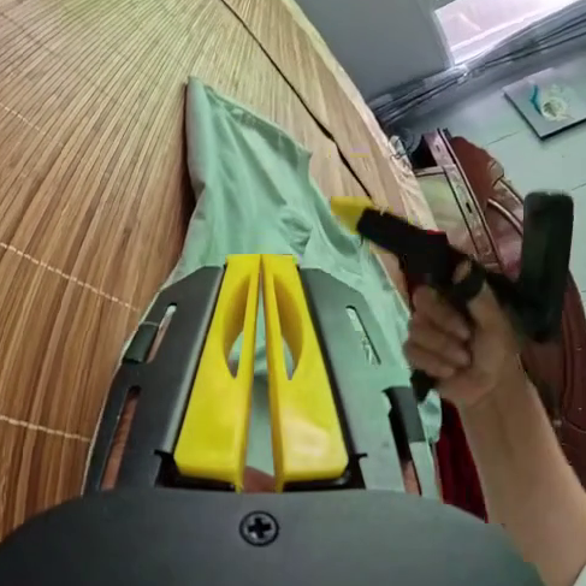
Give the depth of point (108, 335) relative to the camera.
approximately 17.8 cm

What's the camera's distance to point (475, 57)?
approximately 203.6 cm

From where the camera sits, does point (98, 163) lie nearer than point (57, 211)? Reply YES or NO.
NO

